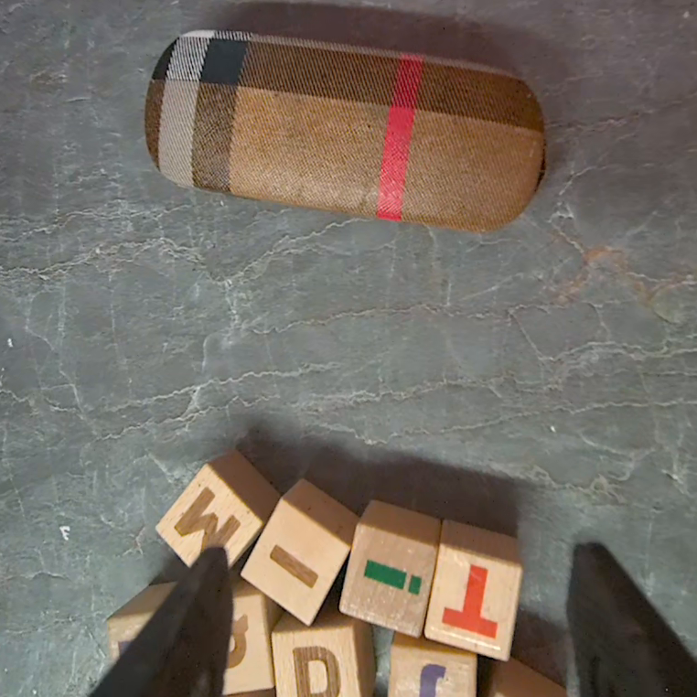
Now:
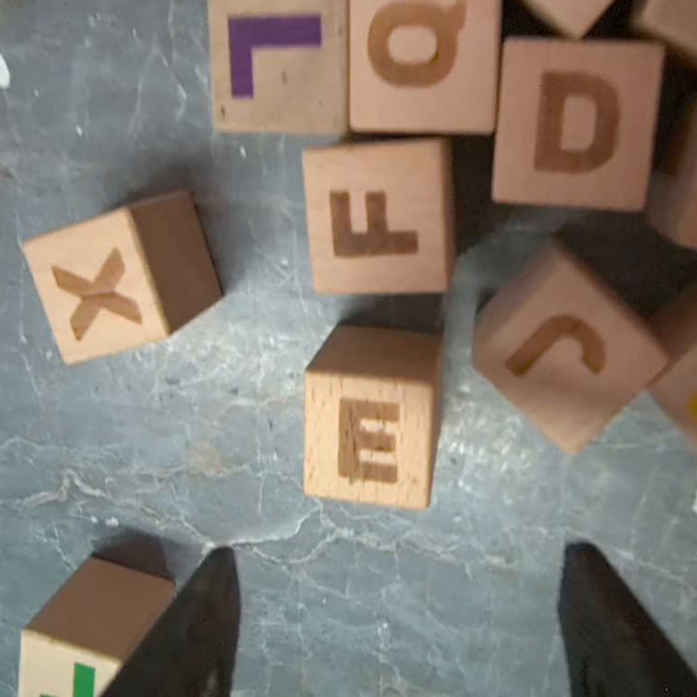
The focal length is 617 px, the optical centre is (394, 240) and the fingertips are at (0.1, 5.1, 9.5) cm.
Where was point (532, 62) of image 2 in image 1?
[287, 644]
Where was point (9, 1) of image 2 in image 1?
out of view
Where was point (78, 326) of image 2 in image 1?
out of view
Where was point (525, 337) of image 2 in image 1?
out of view
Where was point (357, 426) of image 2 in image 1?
out of view
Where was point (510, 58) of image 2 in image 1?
[275, 643]
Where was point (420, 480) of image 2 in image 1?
out of view
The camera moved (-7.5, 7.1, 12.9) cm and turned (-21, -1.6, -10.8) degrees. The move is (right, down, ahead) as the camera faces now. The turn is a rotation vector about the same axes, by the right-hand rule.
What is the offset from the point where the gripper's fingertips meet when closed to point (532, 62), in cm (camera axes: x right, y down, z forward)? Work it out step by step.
In image 1: (287, 644)
Lens distortion: small, but non-square pixels can throw off triangulation
Depth by eye ≈ 12.1 cm
Right of the camera ≈ 2.7 cm
Down from the camera ≈ -3.3 cm
From the fingertips = (right, down, depth) - fingertips = (2.7, -3.3, 12.1) - (0.1, 5.1, 9.5) = (2.6, -8.4, 2.6) cm
Between the fingers? no
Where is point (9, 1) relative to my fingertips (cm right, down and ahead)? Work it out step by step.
In image 1: out of view, so can't triangulate
Depth by eye ≈ 16.8 cm
Right of the camera ≈ -10.5 cm
Down from the camera ≈ -6.1 cm
From the fingertips = (right, down, depth) - fingertips = (-10.5, -6.1, 16.8) - (0.1, 5.1, 9.5) = (-10.6, -11.2, 7.3) cm
Between the fingers? no
